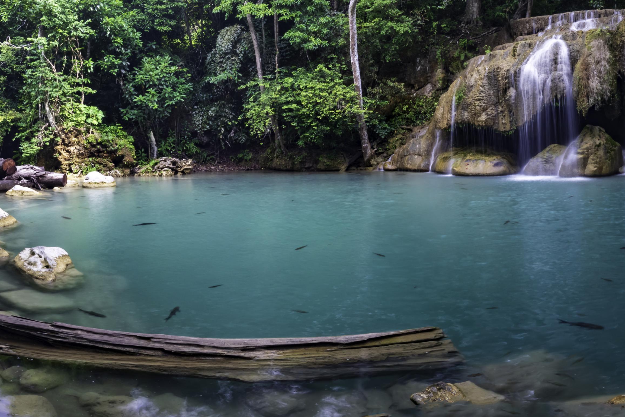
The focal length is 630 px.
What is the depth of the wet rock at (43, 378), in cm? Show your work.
Edges: (18, 381), (68, 378)
Physical size ≈ 31.3 cm
Size in the image = sqrt((68 - 18)^2 + (381 - 378)^2) = 50 px
Distance from the camera = focal length * physical size / size in the image = 630 * 31.3 / 50 = 394.4 cm
